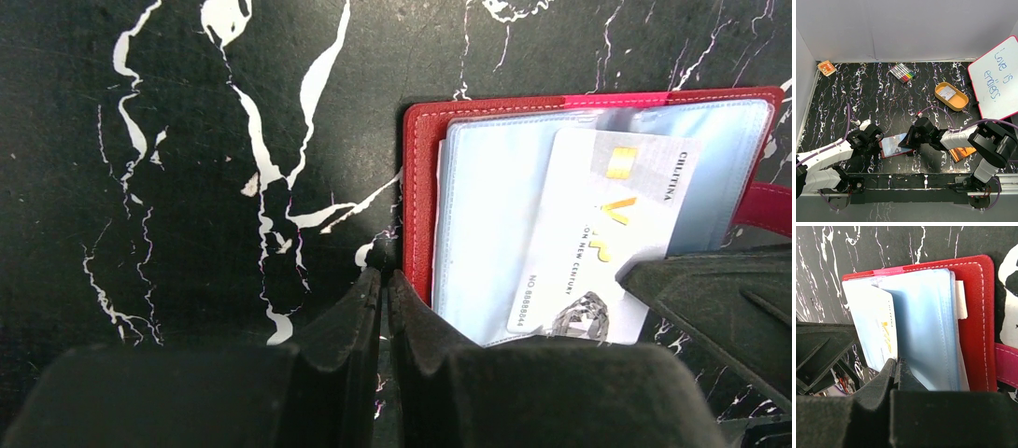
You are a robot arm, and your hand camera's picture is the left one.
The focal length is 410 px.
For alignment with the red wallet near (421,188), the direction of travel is right.
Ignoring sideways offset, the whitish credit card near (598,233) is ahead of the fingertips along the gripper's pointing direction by 1.3 cm.
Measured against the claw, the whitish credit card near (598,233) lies right.
